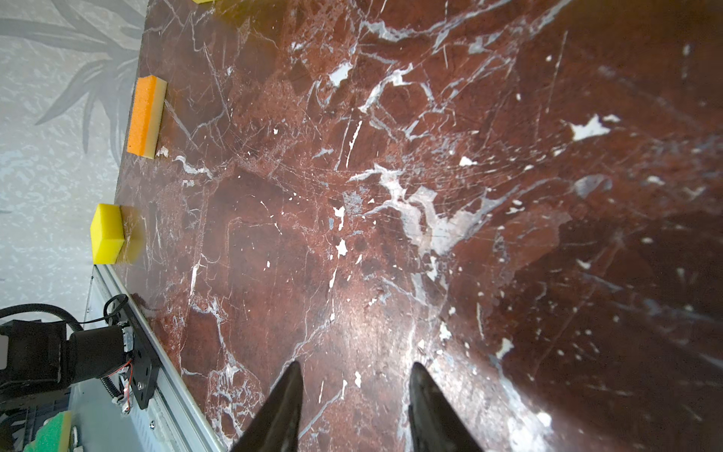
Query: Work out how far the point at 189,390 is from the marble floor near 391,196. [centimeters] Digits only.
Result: 32
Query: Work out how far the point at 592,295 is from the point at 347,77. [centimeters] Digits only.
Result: 19
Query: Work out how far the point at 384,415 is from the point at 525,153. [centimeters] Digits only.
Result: 16
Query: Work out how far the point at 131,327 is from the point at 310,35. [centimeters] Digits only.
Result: 45
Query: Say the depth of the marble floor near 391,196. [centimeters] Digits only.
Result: 16
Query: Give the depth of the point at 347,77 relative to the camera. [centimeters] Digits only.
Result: 19
